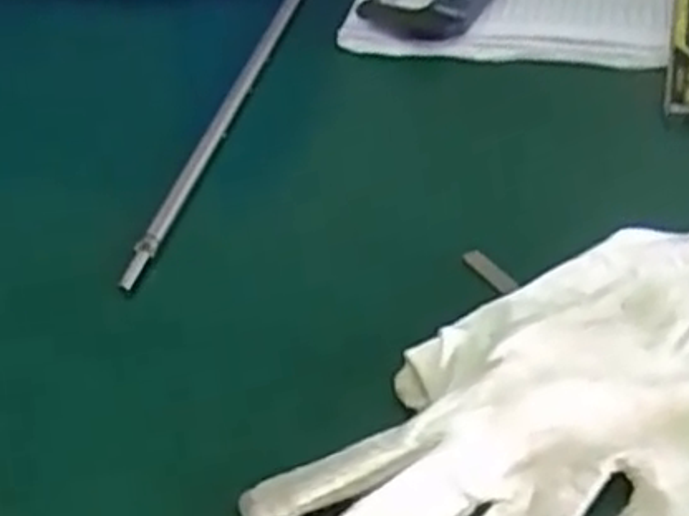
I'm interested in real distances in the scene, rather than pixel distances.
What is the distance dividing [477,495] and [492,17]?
0.947 feet

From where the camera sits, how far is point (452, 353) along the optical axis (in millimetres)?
314

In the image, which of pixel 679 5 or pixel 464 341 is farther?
pixel 679 5

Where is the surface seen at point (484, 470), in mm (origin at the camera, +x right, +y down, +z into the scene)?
(37, 57, 282)

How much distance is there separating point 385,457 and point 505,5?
299 mm

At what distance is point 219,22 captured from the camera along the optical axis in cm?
53.8

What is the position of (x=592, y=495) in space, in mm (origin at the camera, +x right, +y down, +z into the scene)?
(65, 62, 276)

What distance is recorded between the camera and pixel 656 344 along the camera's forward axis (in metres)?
0.313

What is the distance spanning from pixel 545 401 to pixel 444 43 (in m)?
0.241

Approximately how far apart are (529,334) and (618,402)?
0.032 m

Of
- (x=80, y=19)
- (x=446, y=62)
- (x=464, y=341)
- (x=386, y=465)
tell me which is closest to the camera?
(x=386, y=465)

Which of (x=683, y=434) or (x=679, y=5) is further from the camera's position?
(x=679, y=5)

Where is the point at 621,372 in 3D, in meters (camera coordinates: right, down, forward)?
(0.079, 0.033, 0.307)

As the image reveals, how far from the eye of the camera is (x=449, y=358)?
313mm

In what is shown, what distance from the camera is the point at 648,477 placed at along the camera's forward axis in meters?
0.279

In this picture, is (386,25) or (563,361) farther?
(386,25)

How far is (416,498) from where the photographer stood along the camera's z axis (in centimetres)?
27.3

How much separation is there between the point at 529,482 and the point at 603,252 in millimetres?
87

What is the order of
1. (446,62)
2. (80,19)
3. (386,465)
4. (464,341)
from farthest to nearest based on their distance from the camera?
(80,19) → (446,62) → (464,341) → (386,465)

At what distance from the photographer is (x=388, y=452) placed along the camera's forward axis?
11.18 inches

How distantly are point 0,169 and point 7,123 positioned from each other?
28 mm

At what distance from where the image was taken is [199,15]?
0.538 m

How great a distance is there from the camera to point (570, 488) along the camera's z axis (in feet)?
0.902
